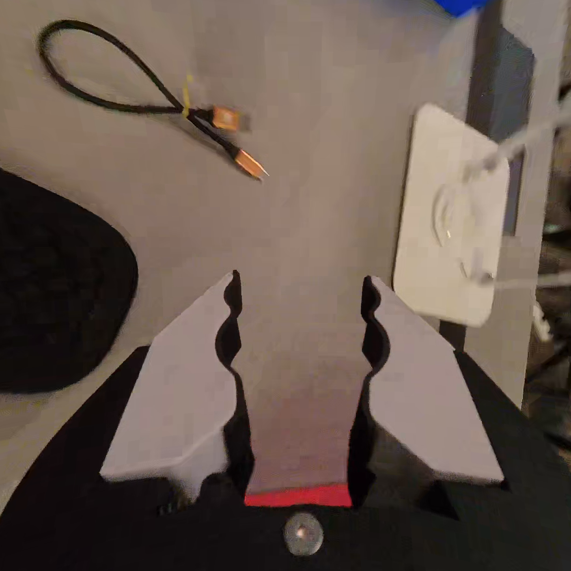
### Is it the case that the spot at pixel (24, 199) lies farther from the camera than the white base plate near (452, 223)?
no

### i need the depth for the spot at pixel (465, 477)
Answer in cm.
5.7 cm

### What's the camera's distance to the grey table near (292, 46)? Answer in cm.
31.1 cm

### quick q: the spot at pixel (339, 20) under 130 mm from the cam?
no

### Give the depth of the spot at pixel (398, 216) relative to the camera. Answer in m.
0.354 m

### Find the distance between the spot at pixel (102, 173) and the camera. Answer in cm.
24.8 cm

